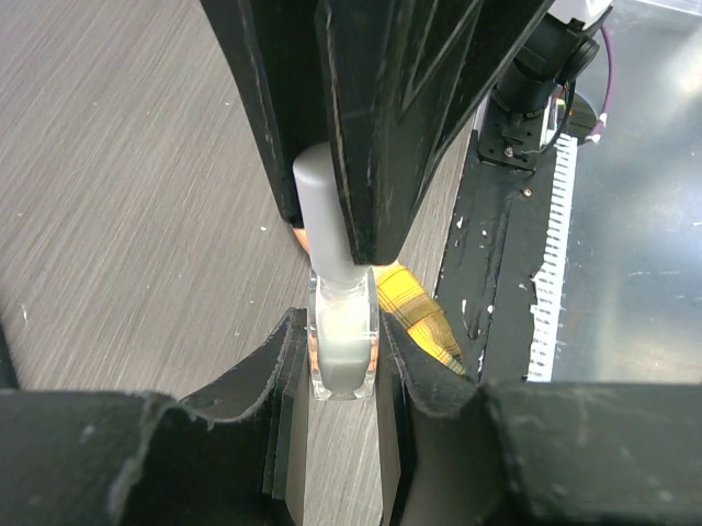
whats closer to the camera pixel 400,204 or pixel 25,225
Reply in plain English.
Looks like pixel 400,204.
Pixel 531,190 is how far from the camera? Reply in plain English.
I'd say 48.8 centimetres.
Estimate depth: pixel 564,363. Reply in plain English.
42.1 centimetres from the camera.
